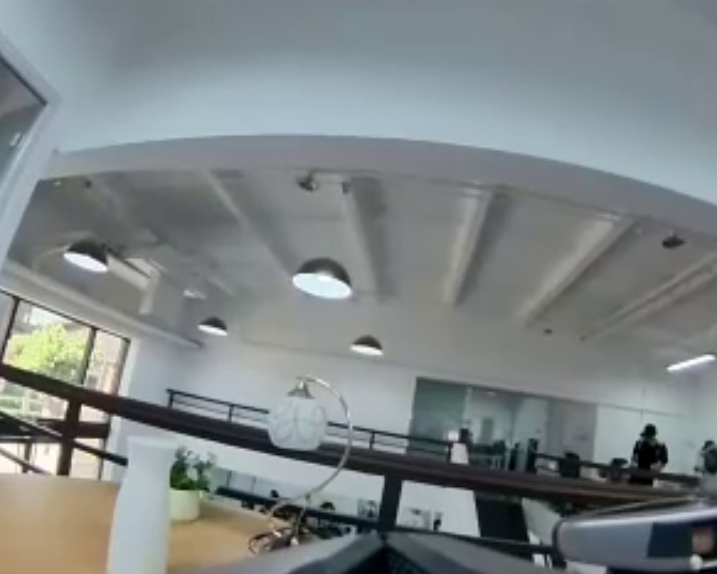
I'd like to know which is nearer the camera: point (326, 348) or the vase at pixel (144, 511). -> vase at pixel (144, 511)
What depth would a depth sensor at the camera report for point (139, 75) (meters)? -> 1.82
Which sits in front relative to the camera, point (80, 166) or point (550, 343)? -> point (80, 166)
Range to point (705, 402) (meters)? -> 4.90
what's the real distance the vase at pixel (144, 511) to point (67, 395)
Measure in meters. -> 1.19
